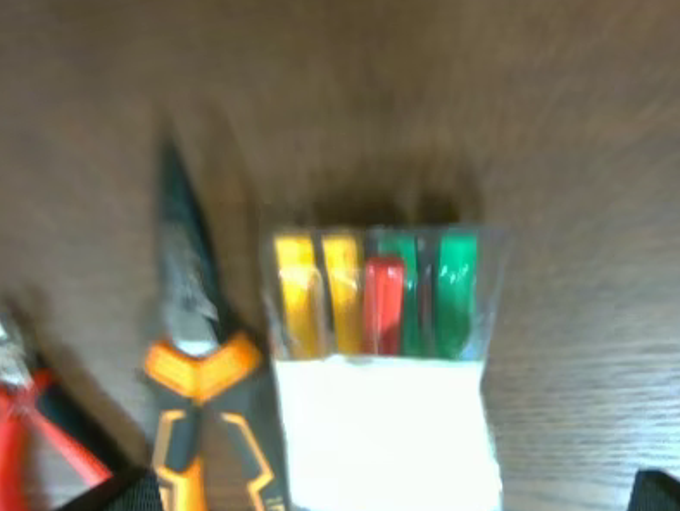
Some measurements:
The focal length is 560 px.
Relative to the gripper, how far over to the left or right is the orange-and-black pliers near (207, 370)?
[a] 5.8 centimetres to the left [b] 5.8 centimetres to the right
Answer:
a
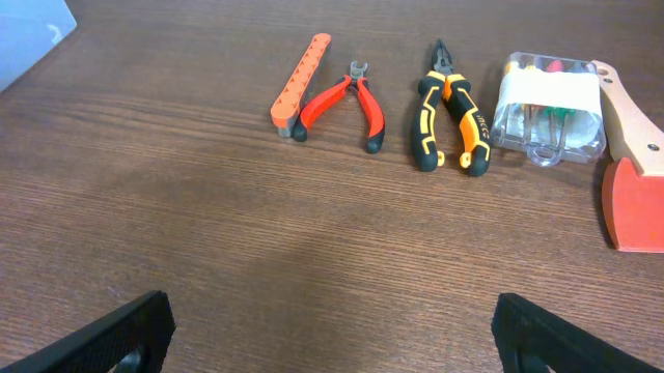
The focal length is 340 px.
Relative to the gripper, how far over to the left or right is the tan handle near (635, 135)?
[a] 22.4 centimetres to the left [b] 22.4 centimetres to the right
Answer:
b
